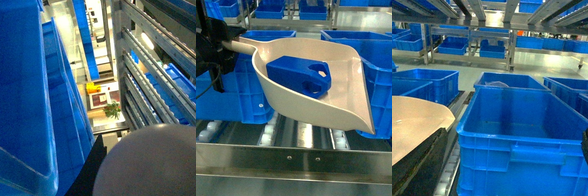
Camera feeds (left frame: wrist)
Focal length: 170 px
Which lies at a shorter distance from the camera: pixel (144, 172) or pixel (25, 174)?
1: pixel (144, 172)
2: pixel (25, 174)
1

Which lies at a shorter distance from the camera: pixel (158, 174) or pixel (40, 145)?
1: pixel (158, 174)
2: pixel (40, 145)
1

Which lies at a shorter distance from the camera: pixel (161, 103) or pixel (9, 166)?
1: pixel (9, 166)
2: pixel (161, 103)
1

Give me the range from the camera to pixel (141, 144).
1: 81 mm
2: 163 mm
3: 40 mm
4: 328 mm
1

